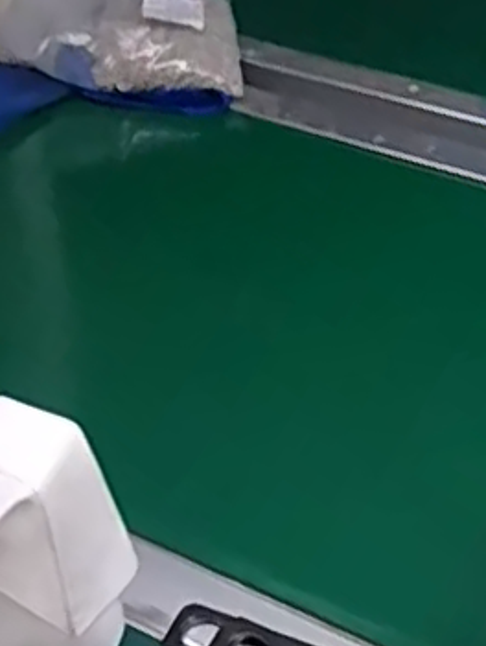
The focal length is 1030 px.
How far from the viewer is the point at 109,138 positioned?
869 mm

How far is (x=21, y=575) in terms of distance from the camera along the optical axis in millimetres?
382

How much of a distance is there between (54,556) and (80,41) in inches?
21.54

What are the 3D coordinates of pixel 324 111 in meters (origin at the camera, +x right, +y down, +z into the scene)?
(0.065, -0.166, 0.834)

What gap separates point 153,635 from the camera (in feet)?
1.48

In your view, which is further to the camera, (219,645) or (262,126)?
(262,126)

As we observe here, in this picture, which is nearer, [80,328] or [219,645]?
[219,645]

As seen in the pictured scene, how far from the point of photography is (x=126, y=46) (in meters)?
0.83

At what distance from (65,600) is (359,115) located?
1.731ft

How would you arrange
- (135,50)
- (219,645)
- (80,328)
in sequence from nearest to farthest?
1. (219,645)
2. (135,50)
3. (80,328)

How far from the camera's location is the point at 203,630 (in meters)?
0.46

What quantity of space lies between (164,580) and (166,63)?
0.49 m

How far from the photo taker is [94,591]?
411 mm

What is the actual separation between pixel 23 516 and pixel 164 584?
11.4 cm

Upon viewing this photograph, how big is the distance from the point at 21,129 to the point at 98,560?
0.52 metres

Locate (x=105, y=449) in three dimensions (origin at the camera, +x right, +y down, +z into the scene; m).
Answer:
(-0.153, 0.142, 1.141)

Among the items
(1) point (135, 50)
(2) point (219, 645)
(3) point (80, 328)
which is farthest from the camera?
(3) point (80, 328)

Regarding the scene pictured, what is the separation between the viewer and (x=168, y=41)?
84.2 centimetres

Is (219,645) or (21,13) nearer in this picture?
(219,645)

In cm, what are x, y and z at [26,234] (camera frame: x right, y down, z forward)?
(-19.5, -7.8, 94.6)

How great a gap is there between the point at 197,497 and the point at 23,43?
50.0 centimetres

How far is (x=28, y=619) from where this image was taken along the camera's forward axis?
38.2cm

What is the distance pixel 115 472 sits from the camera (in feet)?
3.73
